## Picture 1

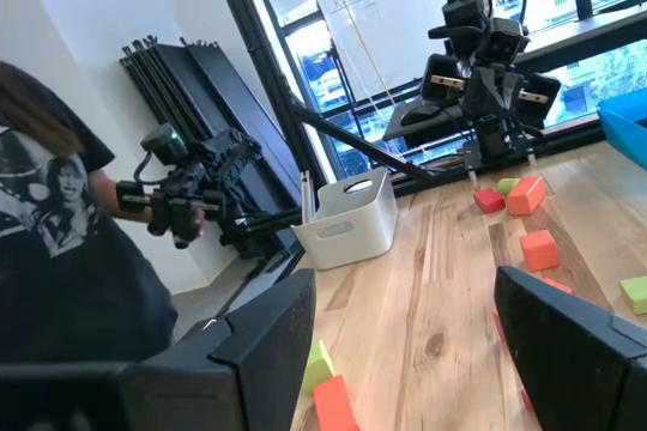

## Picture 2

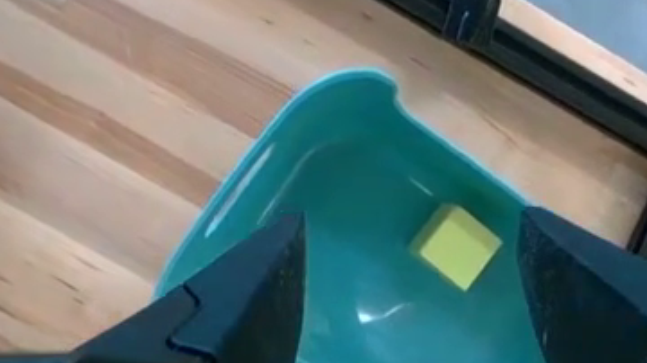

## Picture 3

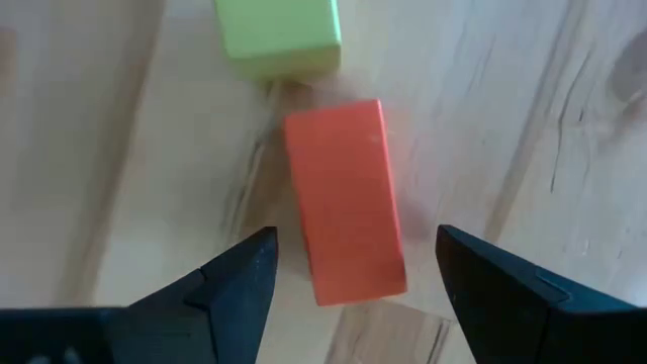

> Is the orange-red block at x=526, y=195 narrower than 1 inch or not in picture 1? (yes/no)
No
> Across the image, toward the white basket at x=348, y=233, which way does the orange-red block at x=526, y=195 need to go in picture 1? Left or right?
left
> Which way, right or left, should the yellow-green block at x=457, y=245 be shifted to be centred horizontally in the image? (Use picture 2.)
left
